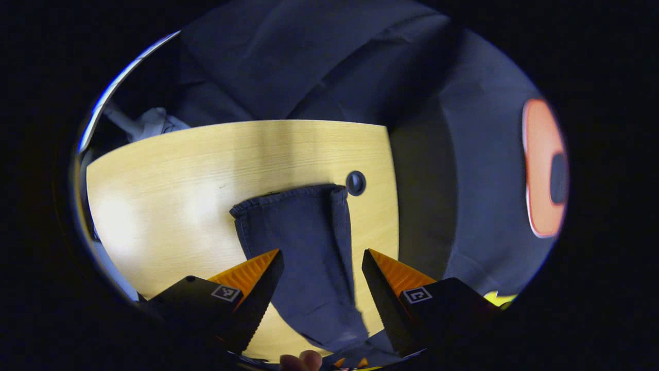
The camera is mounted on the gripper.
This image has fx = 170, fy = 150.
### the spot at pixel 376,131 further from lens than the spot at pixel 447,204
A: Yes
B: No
A

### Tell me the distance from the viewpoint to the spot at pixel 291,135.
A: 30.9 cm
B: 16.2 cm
A

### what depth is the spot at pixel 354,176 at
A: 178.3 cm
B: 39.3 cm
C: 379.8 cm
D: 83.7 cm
B

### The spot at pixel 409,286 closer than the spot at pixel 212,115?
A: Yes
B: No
A

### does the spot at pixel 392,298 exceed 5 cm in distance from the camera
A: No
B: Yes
B

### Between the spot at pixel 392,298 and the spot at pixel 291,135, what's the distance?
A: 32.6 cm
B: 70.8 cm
A

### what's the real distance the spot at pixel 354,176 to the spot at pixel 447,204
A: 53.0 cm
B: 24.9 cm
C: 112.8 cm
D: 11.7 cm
B

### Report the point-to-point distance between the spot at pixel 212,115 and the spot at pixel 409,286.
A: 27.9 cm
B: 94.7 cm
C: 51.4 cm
B

